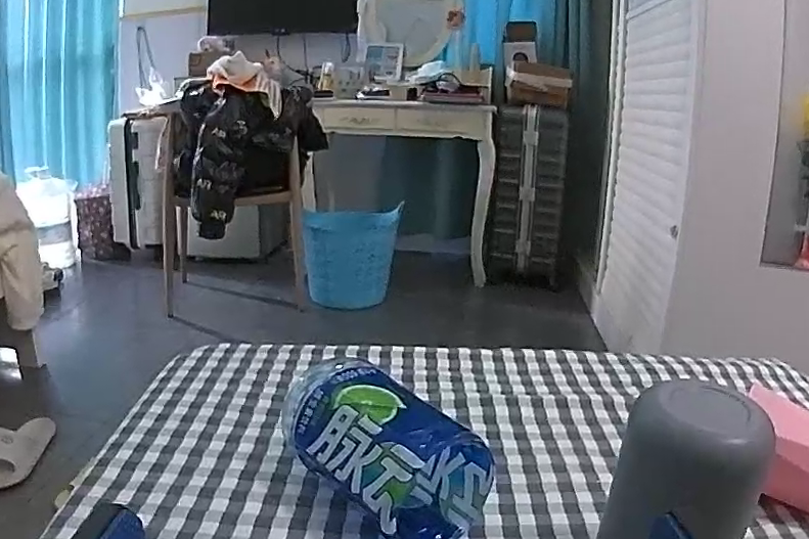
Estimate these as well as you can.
Question: Width of the blue plastic bottle please. Report lengths in centimetres. Leave out the unit.
Answer: 6.3

Question: Distance of the blue plastic bottle from the lens in centimetres? Leave out the unit.
Answer: 29.0

Question: How long is the blue plastic bottle in centimetres? Leave out the unit.
Answer: 12.6

